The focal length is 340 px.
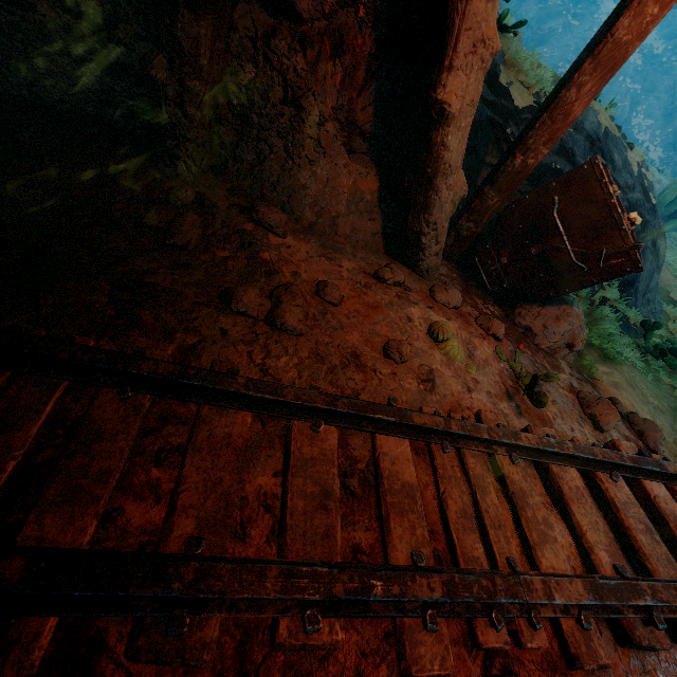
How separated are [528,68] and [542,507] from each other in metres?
5.20

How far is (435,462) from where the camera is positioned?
5.68ft

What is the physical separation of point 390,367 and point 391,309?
0.54 metres

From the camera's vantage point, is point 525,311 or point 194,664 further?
point 525,311

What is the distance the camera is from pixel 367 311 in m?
2.36

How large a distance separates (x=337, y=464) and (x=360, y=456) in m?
0.16

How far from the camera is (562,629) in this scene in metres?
1.40

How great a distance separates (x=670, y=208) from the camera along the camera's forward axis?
47.2 feet

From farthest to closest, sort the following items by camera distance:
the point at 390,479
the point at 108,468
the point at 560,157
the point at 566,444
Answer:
1. the point at 560,157
2. the point at 566,444
3. the point at 390,479
4. the point at 108,468

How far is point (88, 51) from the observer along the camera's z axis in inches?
90.8

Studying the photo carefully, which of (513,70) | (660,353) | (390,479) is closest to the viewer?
(390,479)

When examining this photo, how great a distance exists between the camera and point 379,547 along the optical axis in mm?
1386

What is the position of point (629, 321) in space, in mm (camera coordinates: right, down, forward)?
(4698, -281, 5457)

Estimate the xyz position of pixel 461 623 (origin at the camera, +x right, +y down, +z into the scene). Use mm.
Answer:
(481, 1114, 1322)

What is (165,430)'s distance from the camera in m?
1.40

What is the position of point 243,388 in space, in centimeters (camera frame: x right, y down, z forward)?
(-42, 22, 150)

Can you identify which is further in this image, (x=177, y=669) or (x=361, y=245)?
(x=361, y=245)

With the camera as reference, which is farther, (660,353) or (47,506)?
(660,353)

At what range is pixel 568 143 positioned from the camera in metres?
4.70

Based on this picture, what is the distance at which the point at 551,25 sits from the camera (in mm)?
36344

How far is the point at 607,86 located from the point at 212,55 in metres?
50.5

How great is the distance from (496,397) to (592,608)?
1.21m

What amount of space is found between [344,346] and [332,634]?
134 cm
